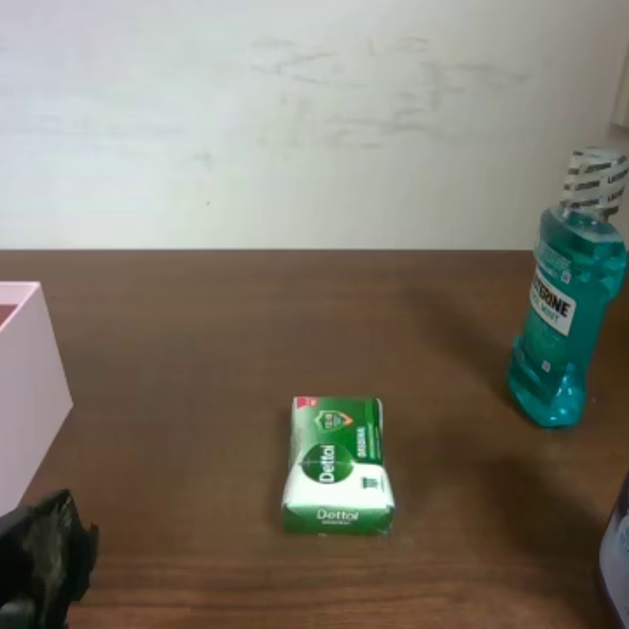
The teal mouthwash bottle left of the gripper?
No.
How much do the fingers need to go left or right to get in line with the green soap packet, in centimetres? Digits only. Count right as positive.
-0.9
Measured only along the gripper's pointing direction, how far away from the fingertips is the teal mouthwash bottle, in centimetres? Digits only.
24.3
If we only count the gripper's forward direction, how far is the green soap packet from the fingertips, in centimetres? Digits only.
14.8
